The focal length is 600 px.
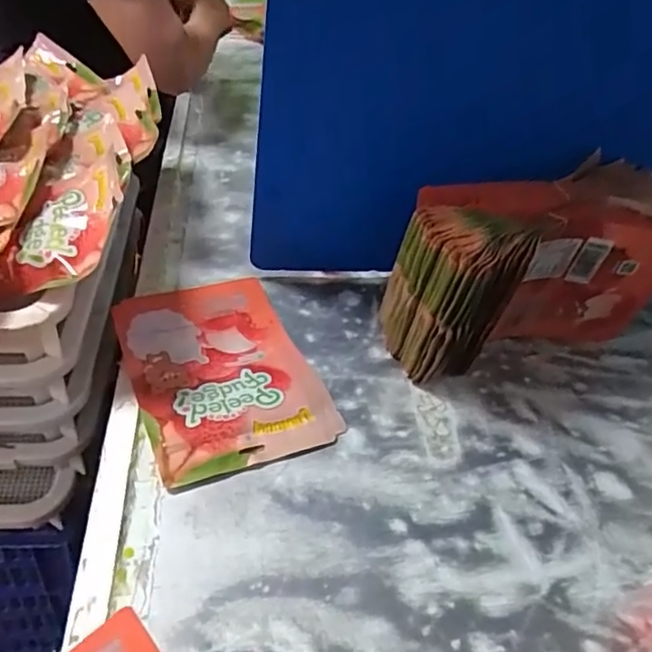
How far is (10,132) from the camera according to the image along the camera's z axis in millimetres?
624

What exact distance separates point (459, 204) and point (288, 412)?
0.806 ft

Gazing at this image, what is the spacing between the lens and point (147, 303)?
616mm

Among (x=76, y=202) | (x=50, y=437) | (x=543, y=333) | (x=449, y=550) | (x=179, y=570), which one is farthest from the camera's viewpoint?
(x=543, y=333)

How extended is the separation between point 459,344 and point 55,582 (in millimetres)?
577

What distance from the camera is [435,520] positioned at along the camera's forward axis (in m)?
0.490

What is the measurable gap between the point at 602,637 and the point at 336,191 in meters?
0.472

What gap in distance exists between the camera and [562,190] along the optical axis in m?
0.595

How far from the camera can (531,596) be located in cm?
45.2

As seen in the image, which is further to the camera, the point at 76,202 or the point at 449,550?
the point at 76,202

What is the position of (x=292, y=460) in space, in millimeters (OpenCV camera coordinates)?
(-29, 115, 512)

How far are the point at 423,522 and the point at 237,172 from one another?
0.601 m

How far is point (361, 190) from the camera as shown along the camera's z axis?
0.670 meters

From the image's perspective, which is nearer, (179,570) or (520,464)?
(179,570)

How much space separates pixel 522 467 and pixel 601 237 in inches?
8.98

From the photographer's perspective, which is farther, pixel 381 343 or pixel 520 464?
pixel 381 343

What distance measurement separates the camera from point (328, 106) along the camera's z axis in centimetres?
59.2

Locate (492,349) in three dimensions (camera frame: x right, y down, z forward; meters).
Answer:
(0.177, 0.026, 0.660)

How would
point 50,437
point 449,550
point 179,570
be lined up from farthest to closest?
point 50,437
point 449,550
point 179,570

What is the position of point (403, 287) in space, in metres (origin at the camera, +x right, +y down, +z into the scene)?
(0.073, -0.037, 0.582)

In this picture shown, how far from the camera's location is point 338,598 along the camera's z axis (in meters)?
0.430

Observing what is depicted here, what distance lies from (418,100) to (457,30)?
3.16 inches

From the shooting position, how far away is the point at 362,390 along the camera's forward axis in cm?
58.5
